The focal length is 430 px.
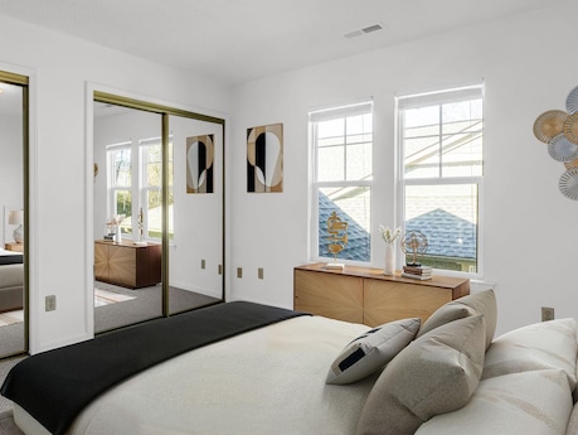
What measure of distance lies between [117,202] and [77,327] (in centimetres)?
118

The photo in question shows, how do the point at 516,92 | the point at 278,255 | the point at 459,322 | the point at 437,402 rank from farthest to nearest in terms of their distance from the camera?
the point at 278,255
the point at 516,92
the point at 459,322
the point at 437,402

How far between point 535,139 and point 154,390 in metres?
3.10

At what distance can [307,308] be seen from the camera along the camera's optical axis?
3.89 meters

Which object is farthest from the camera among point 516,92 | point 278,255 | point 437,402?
point 278,255

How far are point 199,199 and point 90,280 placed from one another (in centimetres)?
149

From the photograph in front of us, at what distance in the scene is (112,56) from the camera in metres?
3.89

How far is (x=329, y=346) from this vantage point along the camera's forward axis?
2068 mm

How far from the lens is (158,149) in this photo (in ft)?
14.5

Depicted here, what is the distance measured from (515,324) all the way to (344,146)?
7.07 feet

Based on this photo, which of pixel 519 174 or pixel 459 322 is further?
pixel 519 174

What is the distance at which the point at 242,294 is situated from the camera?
509 cm

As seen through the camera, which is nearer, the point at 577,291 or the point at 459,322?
the point at 459,322

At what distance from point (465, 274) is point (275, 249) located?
1.99 m

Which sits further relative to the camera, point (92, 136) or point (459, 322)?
point (92, 136)

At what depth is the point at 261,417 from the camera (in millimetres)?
1402

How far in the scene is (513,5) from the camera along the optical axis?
3.09 m

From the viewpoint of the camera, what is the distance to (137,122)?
167 inches

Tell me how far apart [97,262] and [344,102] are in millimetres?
2781

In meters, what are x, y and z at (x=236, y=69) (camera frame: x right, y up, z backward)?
(-0.57, 1.58, -4.52)

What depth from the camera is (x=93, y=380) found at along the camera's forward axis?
164 centimetres

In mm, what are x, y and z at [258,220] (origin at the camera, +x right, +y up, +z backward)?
(-349, -27, -4884)

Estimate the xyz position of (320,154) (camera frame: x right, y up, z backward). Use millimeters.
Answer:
(328, 664, -4472)
